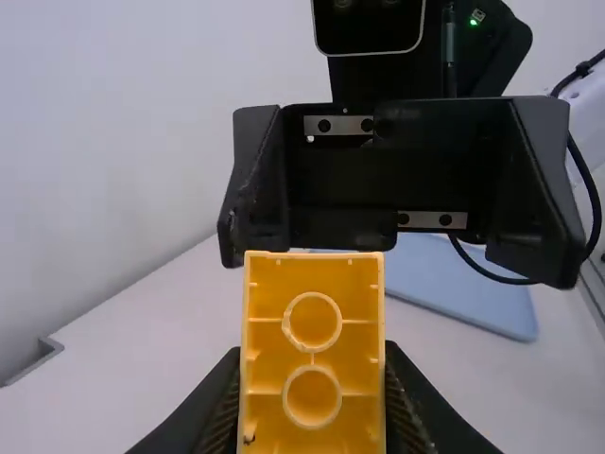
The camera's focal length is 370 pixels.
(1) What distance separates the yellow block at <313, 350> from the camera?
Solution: 8.0 cm
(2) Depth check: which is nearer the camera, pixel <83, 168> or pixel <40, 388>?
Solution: Pixel <40, 388>
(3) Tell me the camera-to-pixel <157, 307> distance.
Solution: 49.1 cm
